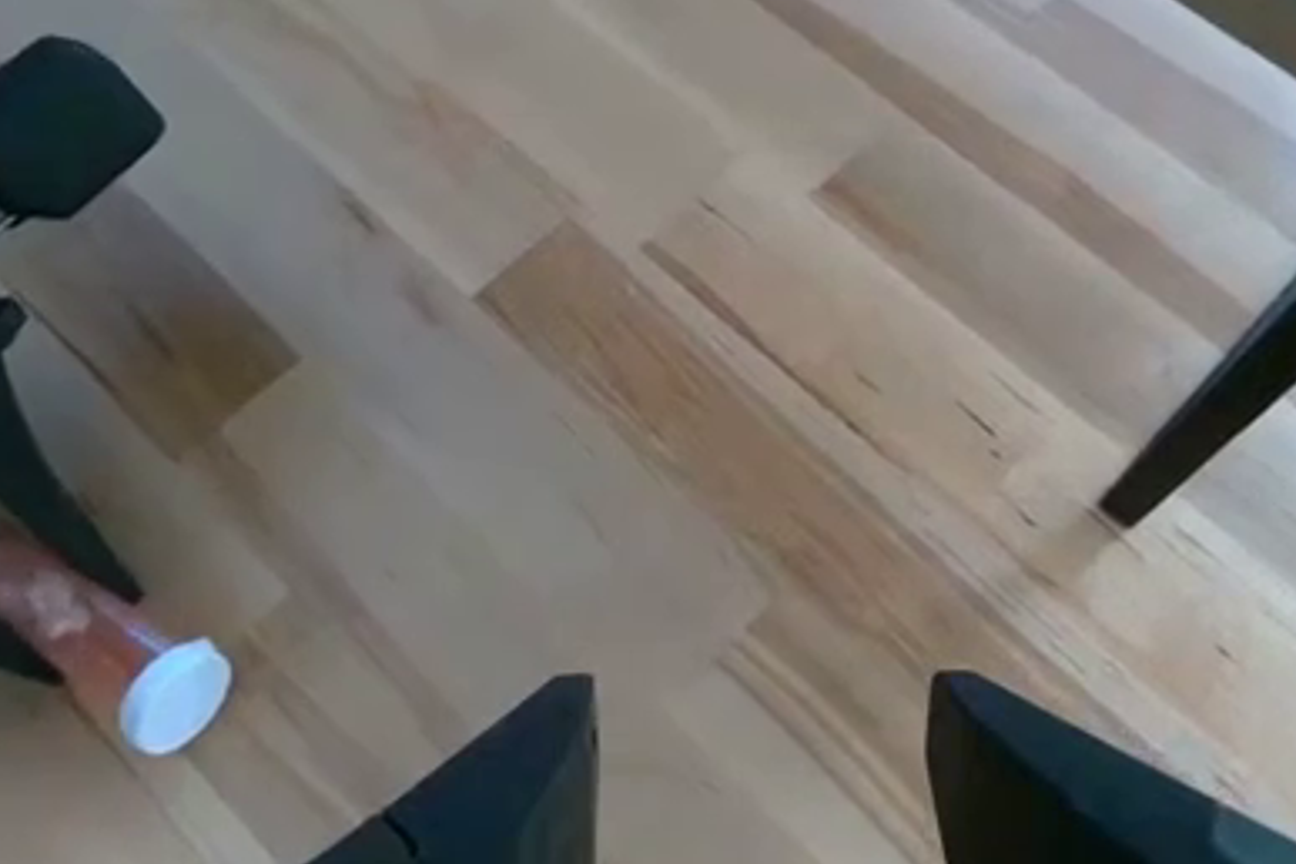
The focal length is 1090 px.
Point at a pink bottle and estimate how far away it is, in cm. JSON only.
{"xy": [145, 678], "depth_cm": 24.7}
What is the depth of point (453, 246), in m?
0.306
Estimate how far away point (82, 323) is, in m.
0.296
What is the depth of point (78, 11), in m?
0.332
